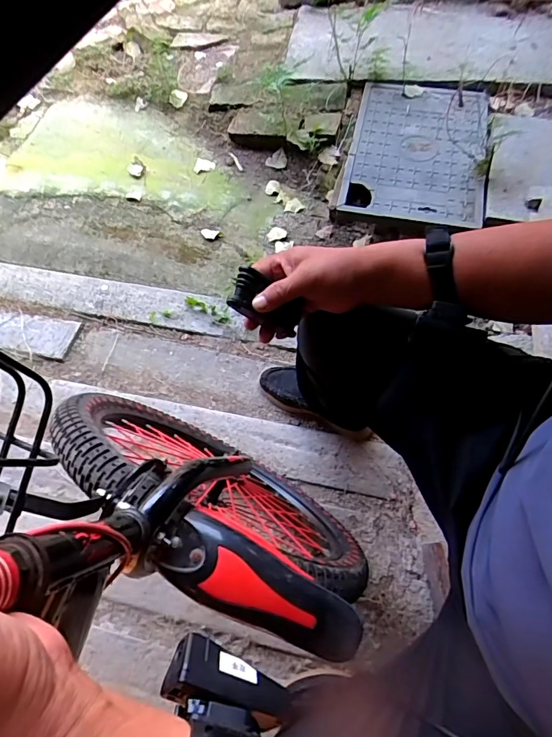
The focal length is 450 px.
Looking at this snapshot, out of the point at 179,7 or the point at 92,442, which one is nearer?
the point at 92,442

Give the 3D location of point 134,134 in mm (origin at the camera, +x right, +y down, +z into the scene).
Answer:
(-489, -807, 1552)

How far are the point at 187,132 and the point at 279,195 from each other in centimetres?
44.3

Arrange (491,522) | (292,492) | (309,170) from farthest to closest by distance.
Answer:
(309,170)
(292,492)
(491,522)

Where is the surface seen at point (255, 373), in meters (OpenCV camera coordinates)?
(-0.047, 0.011, 1.033)

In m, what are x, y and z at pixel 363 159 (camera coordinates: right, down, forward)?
(0.239, -0.572, 1.231)

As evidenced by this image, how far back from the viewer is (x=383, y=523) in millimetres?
866

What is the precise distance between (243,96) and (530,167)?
895 mm

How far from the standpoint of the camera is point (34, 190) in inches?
58.48

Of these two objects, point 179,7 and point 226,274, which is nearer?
point 226,274

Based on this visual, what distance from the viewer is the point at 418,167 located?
1.203 meters

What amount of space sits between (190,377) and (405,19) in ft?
3.903

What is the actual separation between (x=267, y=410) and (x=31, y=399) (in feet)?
1.843

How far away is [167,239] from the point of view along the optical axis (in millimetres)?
1314

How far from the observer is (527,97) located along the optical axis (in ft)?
4.000

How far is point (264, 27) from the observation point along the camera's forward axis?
1534 millimetres

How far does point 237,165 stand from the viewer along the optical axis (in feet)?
4.697

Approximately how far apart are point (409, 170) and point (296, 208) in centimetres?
33.4

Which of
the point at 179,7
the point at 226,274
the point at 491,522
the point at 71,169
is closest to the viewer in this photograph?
the point at 491,522

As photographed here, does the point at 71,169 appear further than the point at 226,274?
Yes

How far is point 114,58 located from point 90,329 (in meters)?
1.290

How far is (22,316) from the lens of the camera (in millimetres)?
1124

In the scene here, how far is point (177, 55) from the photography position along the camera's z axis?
5.452ft
